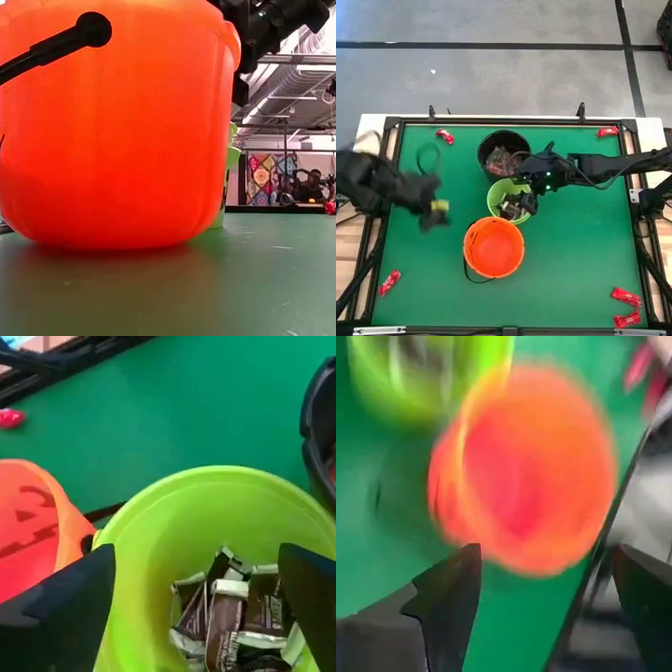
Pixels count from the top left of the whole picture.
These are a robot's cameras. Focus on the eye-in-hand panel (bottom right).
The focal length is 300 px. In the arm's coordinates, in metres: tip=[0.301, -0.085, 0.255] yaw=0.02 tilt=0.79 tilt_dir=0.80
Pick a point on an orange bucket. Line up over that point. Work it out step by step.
Orange bucket: pixel (521, 467)
Spot straight below the gripper: (389, 560)
Gap right in the picture ≈ 0.148 m
Gap up in the picture ≈ 0.120 m
Picture right, in the arm's axes = (cos(yaw), sin(yaw)) = (cos(0.02), sin(0.02)) = (1.000, 0.020)
Picture up, in the arm's axes = (-sin(yaw), cos(yaw)) = (-0.020, 1.000)
Move = gap right × picture right + gap up × picture up = 0.148 × (1.000, 0.020) + 0.120 × (-0.020, 1.000) = (0.146, 0.123) m
New position = tip + move = (0.301, -0.085) + (0.146, 0.123) = (0.447, 0.038) m
Length of the move = √(0.146² + 0.123²) = 0.191 m
Lined up to begin with (within 0.02 m)? 0.191 ≥ 0.02, so no
